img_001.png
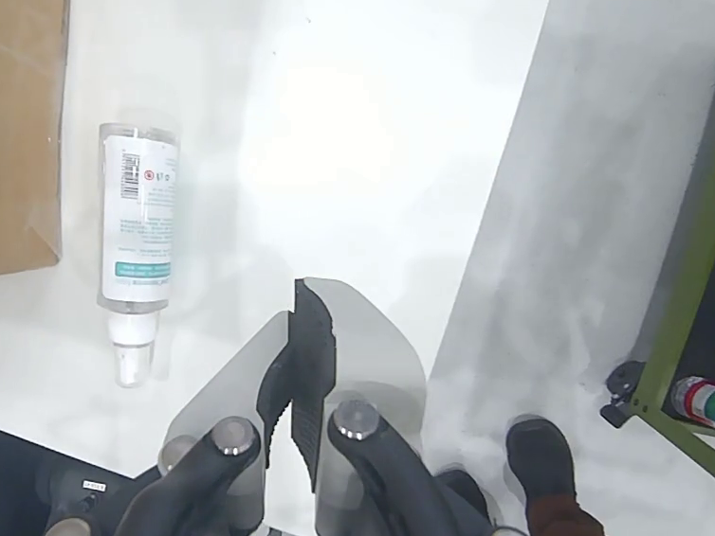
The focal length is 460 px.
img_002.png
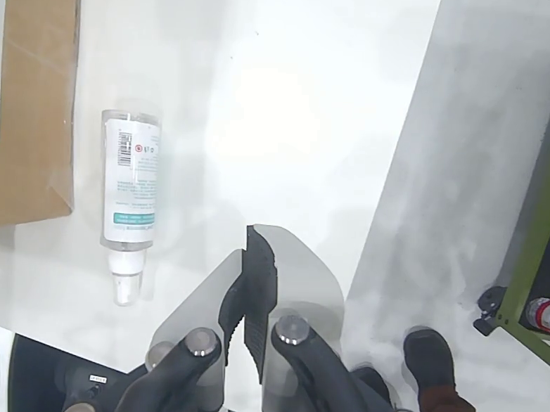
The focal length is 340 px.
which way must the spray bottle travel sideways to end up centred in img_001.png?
right
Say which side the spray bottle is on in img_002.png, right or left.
left
